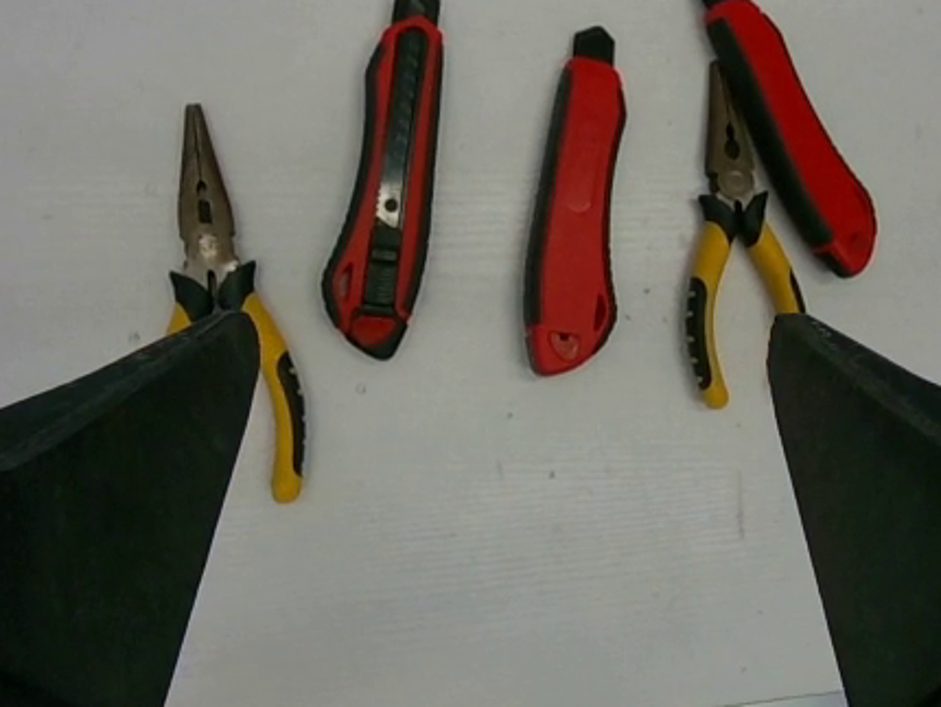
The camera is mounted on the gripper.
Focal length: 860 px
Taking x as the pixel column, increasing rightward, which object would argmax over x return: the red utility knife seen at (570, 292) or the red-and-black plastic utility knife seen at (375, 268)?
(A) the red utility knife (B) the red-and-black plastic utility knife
(A)

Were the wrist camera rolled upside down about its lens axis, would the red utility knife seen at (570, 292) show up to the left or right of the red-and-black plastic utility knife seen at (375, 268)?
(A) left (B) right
(A)

